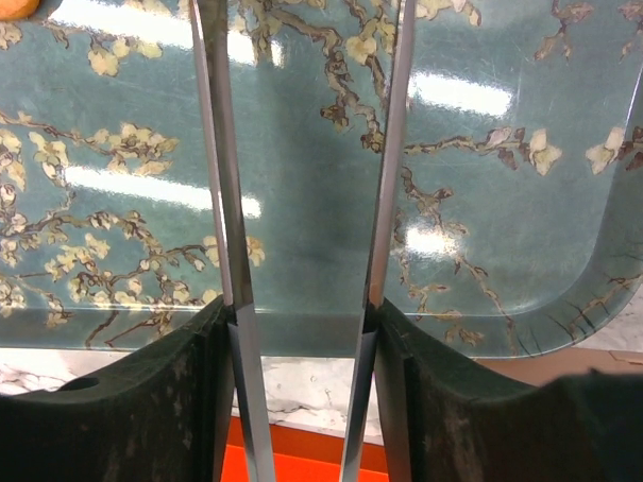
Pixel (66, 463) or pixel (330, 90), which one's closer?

pixel (66, 463)

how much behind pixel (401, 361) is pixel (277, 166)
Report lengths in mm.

60

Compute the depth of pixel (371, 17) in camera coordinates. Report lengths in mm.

137

